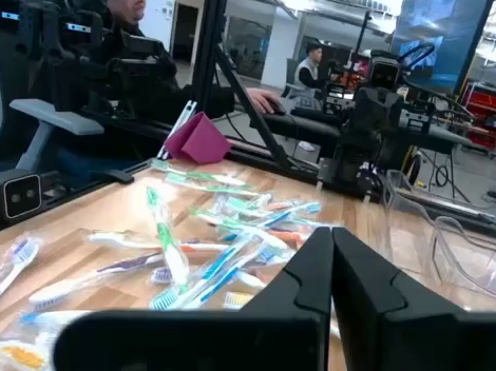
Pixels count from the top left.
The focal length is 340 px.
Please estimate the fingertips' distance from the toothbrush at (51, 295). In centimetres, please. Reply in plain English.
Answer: The distance from the fingertips to the toothbrush at (51, 295) is 29.8 cm.
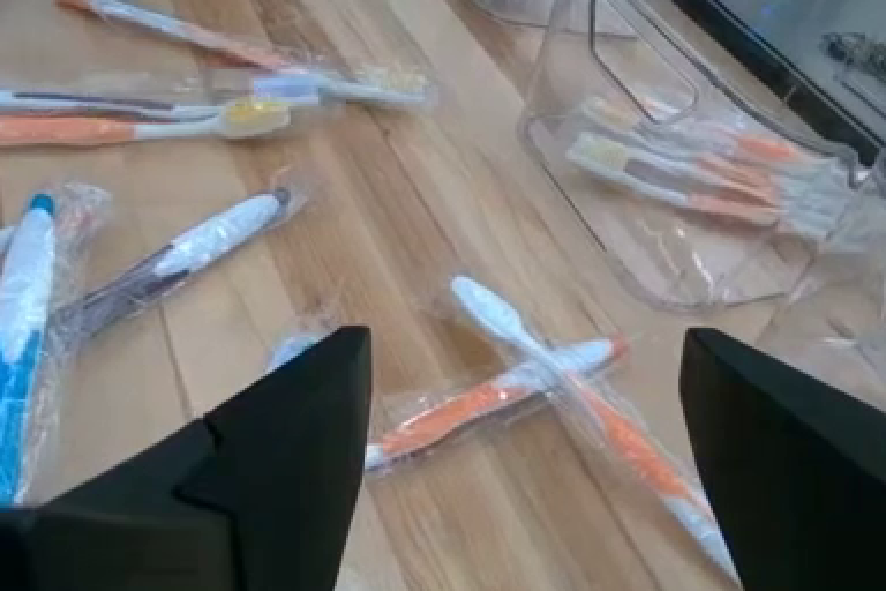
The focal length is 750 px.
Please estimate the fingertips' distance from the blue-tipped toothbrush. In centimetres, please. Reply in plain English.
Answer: The distance from the fingertips to the blue-tipped toothbrush is 17.7 cm.
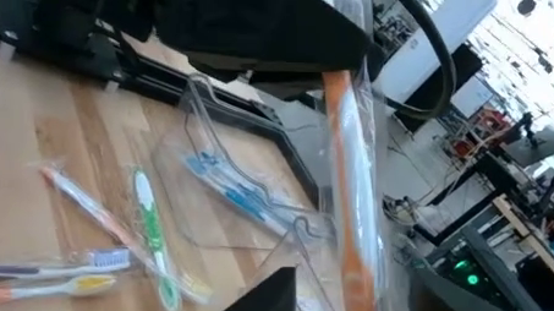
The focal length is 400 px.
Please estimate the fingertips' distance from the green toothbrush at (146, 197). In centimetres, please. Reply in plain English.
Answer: The distance from the fingertips to the green toothbrush is 33.5 cm.
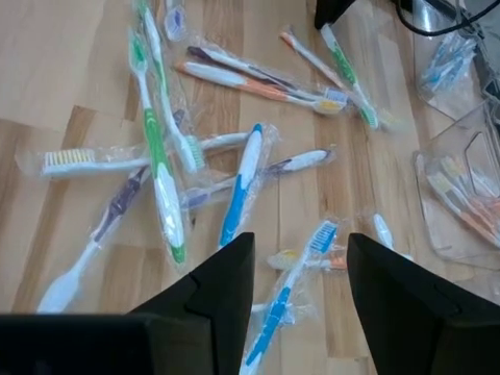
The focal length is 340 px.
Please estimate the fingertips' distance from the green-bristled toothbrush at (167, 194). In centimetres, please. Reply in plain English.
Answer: The distance from the fingertips to the green-bristled toothbrush at (167, 194) is 14.9 cm.
